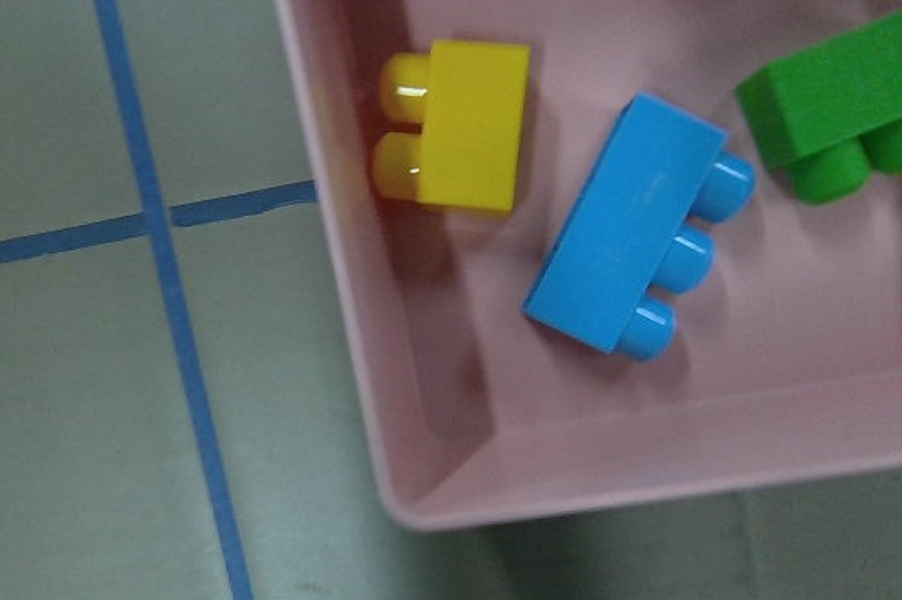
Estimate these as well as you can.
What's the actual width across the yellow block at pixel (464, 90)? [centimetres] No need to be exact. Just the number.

6

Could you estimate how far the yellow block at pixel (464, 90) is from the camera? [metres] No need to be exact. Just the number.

0.29

